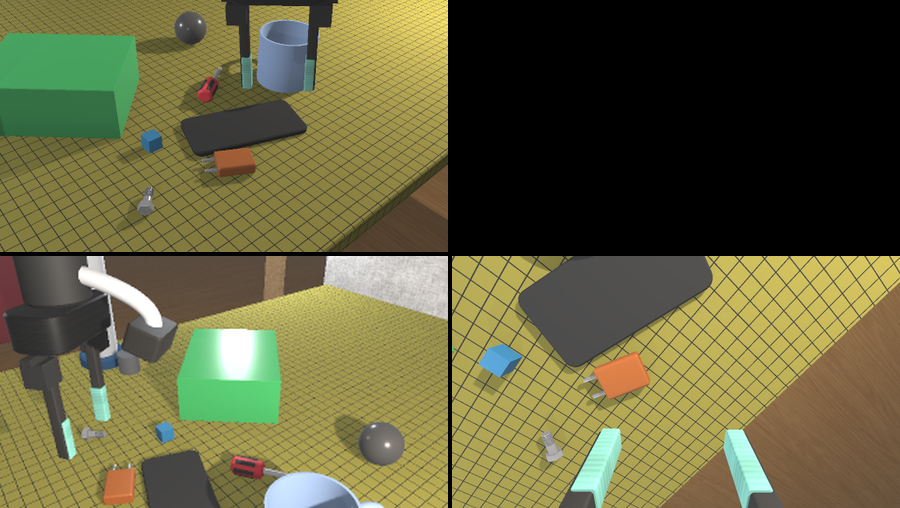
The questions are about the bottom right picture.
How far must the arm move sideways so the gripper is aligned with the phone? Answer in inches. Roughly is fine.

left 2 in

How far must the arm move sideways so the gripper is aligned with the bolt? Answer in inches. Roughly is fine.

left 5 in

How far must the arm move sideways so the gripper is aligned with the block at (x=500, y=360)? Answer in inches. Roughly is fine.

left 6 in

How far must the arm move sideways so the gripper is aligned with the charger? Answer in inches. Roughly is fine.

left 2 in

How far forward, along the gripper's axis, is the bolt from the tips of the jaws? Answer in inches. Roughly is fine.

4 in

